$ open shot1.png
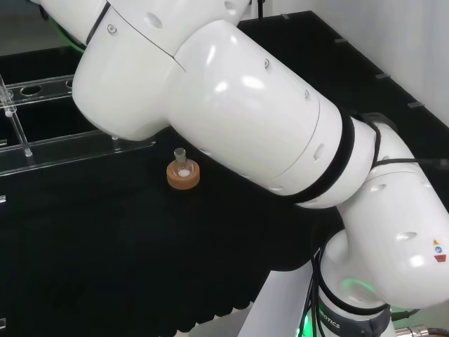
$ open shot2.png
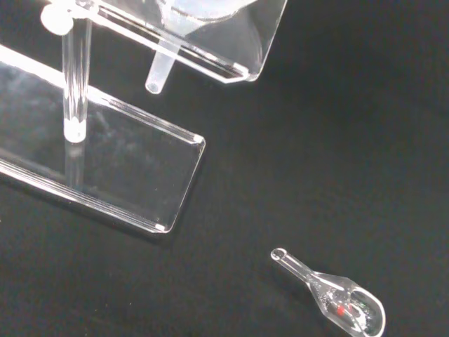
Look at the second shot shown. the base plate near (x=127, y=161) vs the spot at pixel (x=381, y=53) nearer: the base plate near (x=127, y=161)
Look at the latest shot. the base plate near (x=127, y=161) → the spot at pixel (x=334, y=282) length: 0.197 m
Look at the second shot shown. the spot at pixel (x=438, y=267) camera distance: 0.410 m
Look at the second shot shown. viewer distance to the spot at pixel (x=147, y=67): 0.406 m
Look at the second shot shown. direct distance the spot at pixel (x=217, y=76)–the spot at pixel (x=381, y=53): 0.398 m
